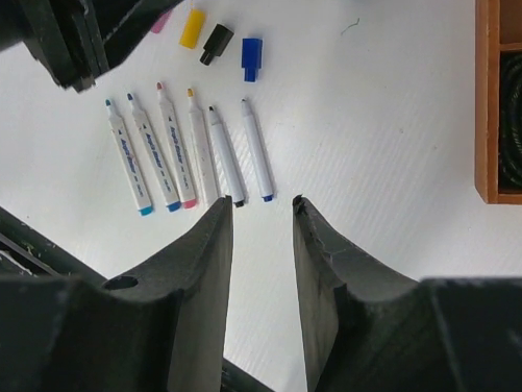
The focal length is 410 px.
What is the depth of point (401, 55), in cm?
28.7
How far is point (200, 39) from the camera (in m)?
0.34
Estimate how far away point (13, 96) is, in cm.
41.6
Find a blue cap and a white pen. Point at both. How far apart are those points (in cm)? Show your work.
Blue cap: at (252, 46), depth ≈ 31.2 cm
White pen: at (118, 129), depth ≈ 36.8 cm
Gap across the image ≈ 13.8 cm
Depth gap = 36.8 − 31.2 = 5.6 cm
Total distance = √(gap across the image² + depth gap²) = √(13.8² + 5.6²) = 14.9 cm
